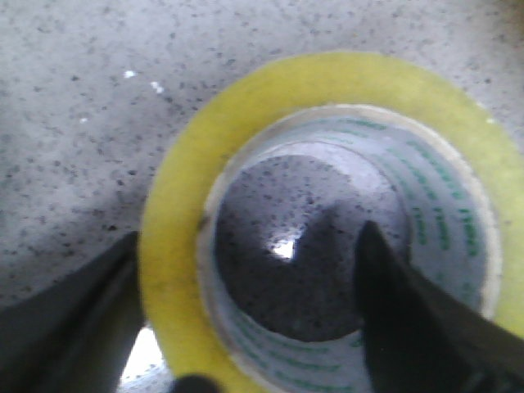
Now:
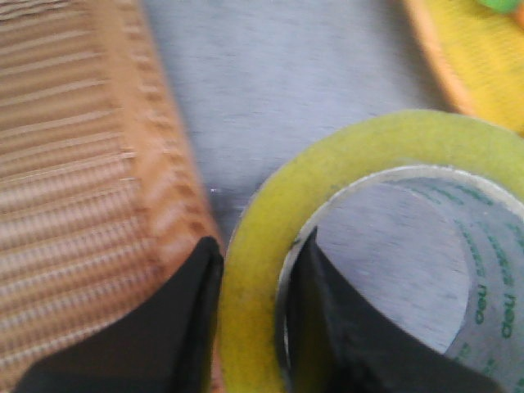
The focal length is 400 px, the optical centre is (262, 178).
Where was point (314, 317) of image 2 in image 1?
on the gripper
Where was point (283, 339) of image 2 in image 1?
moved
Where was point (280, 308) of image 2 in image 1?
moved
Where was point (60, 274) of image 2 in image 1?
out of view
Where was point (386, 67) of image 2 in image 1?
out of view
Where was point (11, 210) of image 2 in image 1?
out of view
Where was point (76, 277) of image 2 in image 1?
out of view
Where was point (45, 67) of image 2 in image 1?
out of view
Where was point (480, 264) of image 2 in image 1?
moved
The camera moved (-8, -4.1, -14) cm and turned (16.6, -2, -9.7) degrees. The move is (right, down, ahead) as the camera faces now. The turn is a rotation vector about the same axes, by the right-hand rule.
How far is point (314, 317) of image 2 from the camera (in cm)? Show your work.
In image 1: it moves with the camera, so can't triangulate
Depth by eye ≈ 8.1 cm
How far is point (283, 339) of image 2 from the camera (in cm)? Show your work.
In image 1: it moved, so can't triangulate
Depth by eye ≈ 10.0 cm
